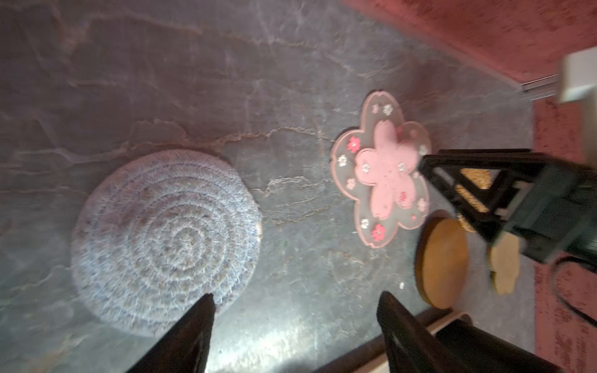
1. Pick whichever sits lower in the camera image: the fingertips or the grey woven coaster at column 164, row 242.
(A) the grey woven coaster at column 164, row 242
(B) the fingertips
B
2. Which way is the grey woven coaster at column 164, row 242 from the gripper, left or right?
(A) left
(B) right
A
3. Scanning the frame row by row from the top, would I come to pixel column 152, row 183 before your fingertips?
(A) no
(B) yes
B
